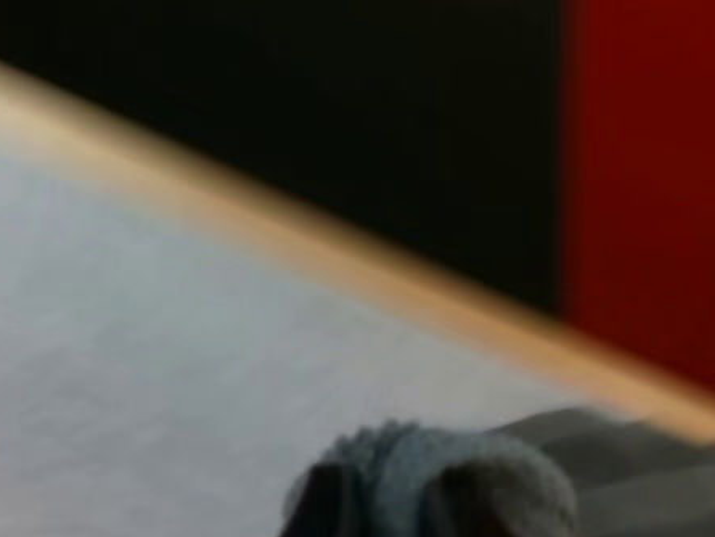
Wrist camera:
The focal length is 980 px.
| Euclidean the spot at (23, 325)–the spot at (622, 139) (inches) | 18.7 |
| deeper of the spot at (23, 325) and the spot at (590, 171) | spot at (590, 171) |
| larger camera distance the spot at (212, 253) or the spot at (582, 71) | spot at (582, 71) |
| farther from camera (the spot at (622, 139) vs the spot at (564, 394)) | spot at (622, 139) |
